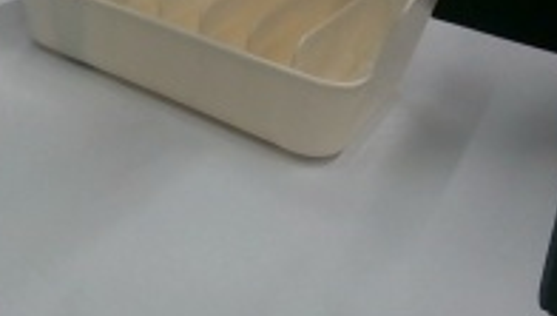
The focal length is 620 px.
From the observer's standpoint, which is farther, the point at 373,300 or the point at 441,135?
the point at 441,135

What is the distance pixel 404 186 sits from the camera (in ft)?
1.073

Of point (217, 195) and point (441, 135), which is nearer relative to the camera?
point (217, 195)

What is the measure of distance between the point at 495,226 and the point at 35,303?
0.218 meters

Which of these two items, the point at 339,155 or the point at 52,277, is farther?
the point at 339,155

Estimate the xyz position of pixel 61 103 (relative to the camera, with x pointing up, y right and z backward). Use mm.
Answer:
(30, -120, -328)

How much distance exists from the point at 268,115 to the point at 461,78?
189mm

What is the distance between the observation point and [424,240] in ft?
0.966

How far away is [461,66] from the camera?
468 mm

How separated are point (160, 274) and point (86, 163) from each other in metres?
0.080

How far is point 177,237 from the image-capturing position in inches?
10.35

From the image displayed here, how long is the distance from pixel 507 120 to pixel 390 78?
0.329 ft

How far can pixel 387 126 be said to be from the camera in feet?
1.230

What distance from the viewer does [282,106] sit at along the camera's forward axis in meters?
0.310

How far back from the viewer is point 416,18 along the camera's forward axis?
32.6cm

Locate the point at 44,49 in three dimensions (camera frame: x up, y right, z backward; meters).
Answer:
(0.068, -0.148, -0.374)

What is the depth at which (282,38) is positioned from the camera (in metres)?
0.330

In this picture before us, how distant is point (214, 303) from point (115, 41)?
0.561ft

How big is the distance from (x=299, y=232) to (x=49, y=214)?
11.1 centimetres

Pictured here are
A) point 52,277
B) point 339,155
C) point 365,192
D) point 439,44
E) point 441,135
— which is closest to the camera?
point 52,277

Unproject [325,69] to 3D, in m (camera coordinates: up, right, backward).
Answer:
(0.047, 0.024, -0.339)

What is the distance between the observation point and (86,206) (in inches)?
10.50

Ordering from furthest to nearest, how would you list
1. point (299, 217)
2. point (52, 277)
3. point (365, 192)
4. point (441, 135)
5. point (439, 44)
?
point (439, 44), point (441, 135), point (365, 192), point (299, 217), point (52, 277)
